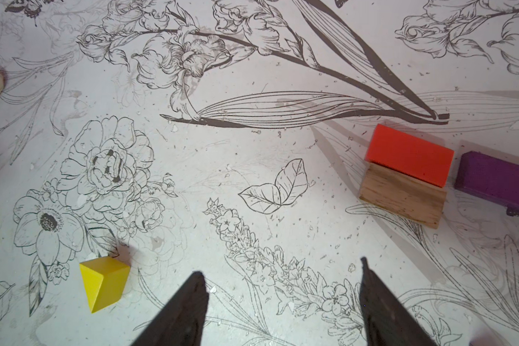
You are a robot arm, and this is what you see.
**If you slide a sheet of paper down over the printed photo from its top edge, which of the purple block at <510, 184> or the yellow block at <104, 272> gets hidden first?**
the purple block

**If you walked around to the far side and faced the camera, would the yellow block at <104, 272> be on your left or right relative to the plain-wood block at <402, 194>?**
right

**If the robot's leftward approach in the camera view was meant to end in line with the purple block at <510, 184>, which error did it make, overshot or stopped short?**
overshot

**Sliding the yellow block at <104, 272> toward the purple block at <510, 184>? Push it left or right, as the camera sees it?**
right

